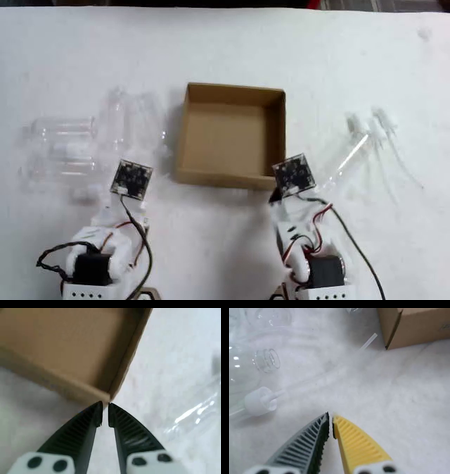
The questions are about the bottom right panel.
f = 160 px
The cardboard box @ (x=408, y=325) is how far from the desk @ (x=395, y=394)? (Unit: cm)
7 cm
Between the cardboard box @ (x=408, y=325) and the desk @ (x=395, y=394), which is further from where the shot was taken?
The desk
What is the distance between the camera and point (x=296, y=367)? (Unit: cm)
19 cm
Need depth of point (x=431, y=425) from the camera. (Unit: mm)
154 mm
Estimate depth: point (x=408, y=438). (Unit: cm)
15 cm
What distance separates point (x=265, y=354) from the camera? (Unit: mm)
188 mm
